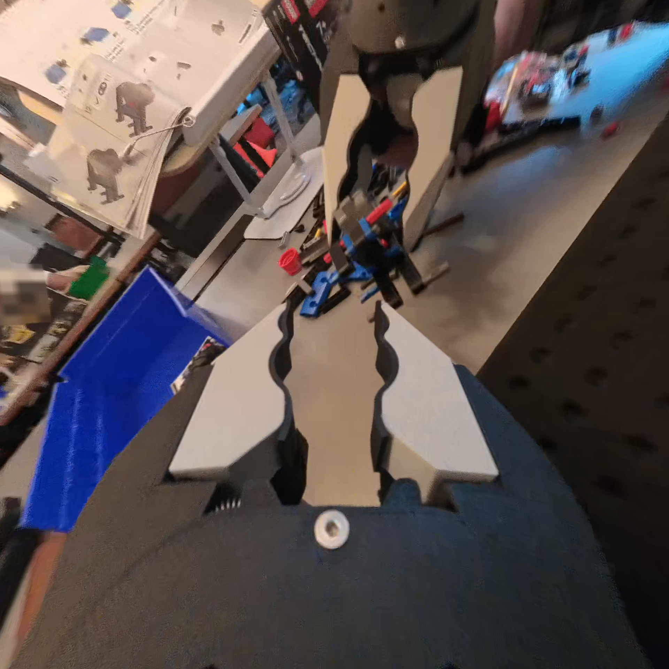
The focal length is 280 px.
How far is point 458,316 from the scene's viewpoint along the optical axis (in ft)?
0.70

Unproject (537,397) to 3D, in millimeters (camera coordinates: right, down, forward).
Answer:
(104, 33, 145)

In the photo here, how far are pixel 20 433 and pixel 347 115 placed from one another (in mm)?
2527

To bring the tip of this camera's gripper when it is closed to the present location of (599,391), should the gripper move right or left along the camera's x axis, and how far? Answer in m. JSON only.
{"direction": "right", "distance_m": 0.124}

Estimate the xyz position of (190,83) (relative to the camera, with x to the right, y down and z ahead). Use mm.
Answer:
(-186, -324, 362)

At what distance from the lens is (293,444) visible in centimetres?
22.8

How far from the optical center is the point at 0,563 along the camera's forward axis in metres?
0.32

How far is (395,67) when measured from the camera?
0.563ft

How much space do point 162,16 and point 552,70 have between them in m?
0.49

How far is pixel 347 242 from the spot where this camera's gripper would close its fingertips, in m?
0.04

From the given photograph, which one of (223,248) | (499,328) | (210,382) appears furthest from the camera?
(223,248)

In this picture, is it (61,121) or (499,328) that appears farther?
(61,121)

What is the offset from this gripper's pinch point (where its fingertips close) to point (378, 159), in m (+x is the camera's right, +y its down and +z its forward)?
(0.036, -0.127, 0.077)

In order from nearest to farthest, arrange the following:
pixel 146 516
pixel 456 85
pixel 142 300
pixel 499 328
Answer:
pixel 146 516 < pixel 456 85 < pixel 499 328 < pixel 142 300

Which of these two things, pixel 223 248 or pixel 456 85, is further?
pixel 223 248

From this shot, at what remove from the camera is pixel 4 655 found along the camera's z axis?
0.886 feet

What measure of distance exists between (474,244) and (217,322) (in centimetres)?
36.8

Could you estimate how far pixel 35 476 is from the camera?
10.34 inches

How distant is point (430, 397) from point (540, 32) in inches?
11.42

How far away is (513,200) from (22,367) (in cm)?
232.6

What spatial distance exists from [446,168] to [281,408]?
0.548 ft

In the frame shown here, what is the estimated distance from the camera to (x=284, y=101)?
4435mm

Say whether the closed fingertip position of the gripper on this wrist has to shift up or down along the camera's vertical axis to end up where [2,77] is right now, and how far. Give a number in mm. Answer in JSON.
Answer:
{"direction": "up", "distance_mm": 308}

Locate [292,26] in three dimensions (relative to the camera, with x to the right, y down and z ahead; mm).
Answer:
(-49, -361, 329)

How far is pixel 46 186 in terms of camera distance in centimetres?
475.5

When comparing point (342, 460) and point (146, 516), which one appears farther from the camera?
point (342, 460)

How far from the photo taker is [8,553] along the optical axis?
1.064 feet
